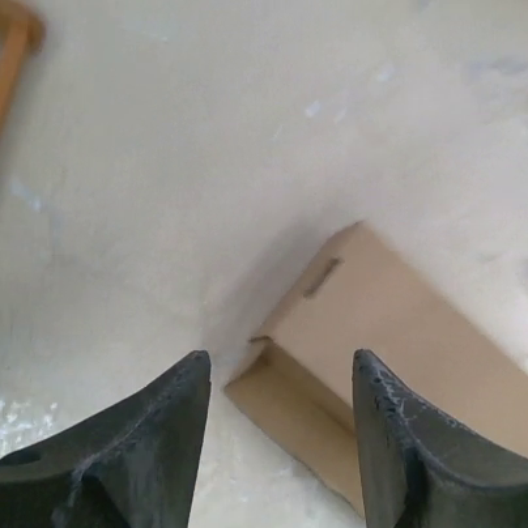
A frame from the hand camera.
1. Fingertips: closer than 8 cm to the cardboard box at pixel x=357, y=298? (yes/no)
No
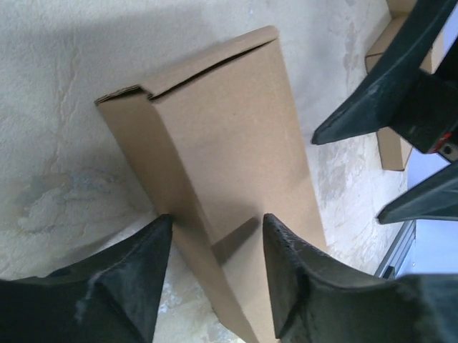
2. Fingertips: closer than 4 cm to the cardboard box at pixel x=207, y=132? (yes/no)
No
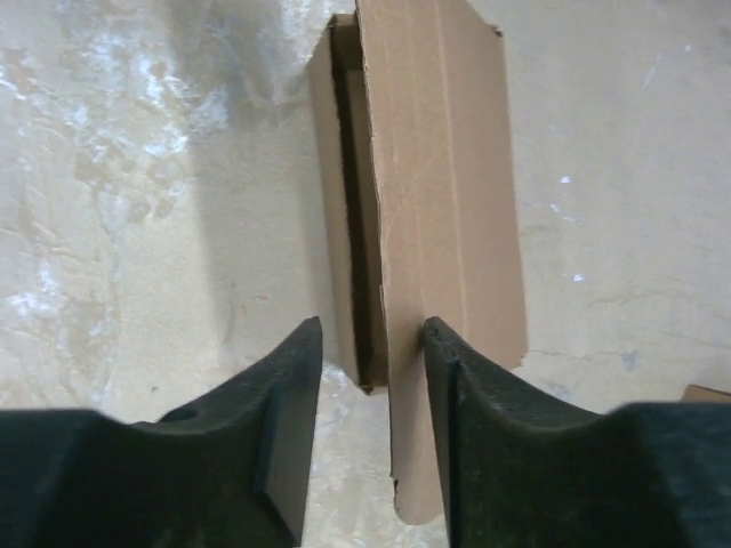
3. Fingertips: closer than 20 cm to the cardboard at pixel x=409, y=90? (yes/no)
Yes
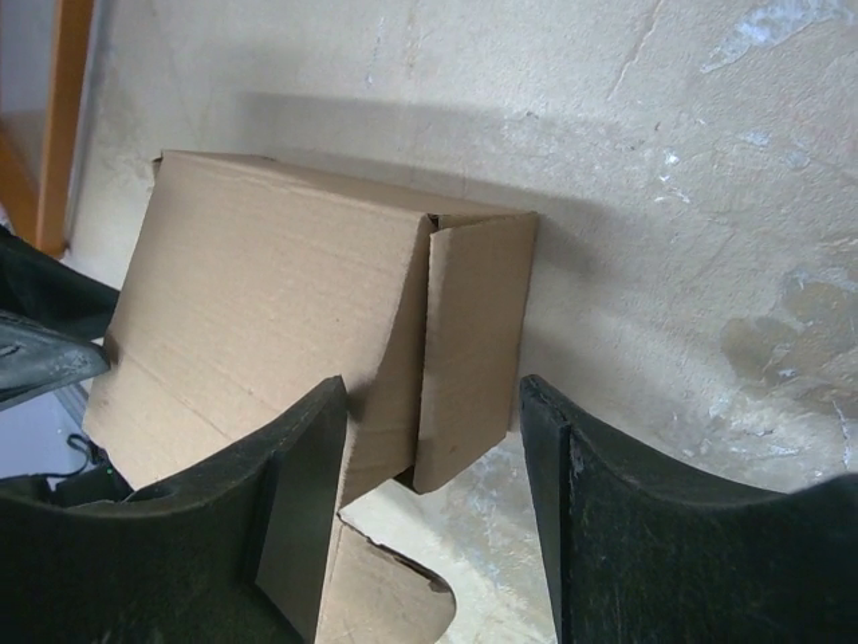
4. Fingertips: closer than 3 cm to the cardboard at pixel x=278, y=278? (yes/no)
No
